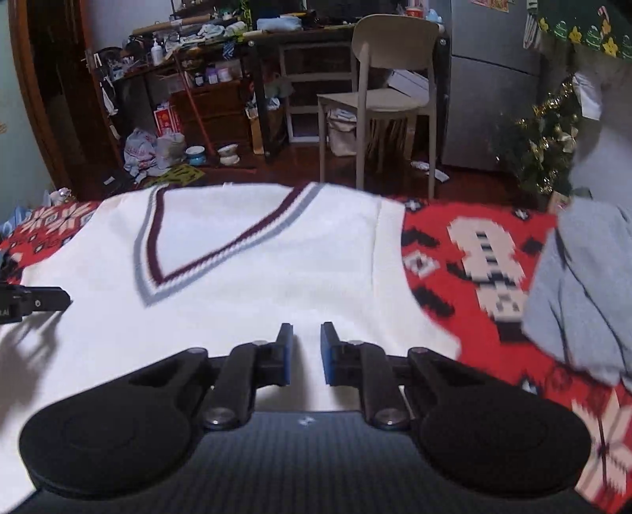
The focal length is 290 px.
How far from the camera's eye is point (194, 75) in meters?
1.485

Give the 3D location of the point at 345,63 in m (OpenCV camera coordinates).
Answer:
(0.243, -1.168, 1.463)

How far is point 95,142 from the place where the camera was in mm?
2020

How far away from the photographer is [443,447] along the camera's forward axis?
0.042 m

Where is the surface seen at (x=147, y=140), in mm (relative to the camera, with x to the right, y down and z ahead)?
(-1193, -900, 1857)

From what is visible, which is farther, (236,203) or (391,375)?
(236,203)

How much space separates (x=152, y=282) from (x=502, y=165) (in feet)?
5.405

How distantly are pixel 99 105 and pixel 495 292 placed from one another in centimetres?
231.7

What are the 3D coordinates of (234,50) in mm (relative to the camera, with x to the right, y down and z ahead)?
(-399, -1174, 1314)

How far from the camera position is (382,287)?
0.196 metres

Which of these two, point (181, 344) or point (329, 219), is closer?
point (181, 344)

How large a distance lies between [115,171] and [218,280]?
2243mm

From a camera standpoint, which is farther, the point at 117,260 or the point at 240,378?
the point at 117,260

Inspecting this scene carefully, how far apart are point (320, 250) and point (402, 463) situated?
0.195m

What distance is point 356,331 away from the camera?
0.172 m

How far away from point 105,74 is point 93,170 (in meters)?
0.916

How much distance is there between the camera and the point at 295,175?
1.474 meters

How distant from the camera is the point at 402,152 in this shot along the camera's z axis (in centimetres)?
149.2

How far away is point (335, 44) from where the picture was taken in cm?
136.3

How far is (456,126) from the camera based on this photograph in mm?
1222

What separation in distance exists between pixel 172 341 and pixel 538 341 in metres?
0.250

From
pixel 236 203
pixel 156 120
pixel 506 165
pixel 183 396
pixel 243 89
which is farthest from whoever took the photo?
pixel 156 120

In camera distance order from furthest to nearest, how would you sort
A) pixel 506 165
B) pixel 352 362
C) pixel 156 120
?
pixel 156 120, pixel 506 165, pixel 352 362
